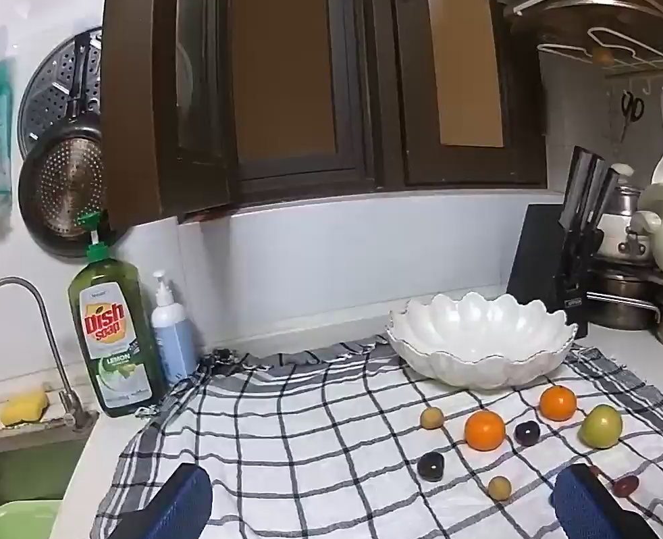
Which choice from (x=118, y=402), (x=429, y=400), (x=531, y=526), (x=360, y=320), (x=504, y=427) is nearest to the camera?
(x=531, y=526)

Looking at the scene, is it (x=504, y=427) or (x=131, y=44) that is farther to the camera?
(x=504, y=427)

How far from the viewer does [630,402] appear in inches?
16.34

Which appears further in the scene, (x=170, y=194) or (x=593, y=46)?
(x=593, y=46)

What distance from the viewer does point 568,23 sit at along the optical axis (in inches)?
20.73

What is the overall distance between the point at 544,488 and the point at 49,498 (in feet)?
2.421

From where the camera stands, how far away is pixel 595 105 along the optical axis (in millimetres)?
746

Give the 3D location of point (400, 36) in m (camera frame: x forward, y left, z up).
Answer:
(0.726, -0.119, 0.469)

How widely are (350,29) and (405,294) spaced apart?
0.575m

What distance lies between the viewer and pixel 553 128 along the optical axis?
2.670 feet

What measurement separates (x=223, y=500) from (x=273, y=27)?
2.739 feet

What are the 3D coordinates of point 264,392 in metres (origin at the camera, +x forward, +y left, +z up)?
(0.581, 0.100, -0.175)

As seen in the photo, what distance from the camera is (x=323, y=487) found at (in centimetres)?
36.3

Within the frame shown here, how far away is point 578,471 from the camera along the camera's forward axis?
8.5 centimetres

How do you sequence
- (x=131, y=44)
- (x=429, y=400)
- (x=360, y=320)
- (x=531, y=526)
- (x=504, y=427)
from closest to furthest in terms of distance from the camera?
1. (x=531, y=526)
2. (x=131, y=44)
3. (x=504, y=427)
4. (x=429, y=400)
5. (x=360, y=320)

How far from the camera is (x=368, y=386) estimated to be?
0.563 meters

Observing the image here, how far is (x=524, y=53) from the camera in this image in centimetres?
79.5

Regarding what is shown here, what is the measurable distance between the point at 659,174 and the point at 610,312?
0.293 metres

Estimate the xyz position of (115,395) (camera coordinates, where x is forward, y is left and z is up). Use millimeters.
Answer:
(537, 325, -169)

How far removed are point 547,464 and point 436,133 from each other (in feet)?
2.110

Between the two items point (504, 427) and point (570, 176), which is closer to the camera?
point (504, 427)

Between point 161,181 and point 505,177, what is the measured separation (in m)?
0.719

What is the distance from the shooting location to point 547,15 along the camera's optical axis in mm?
549
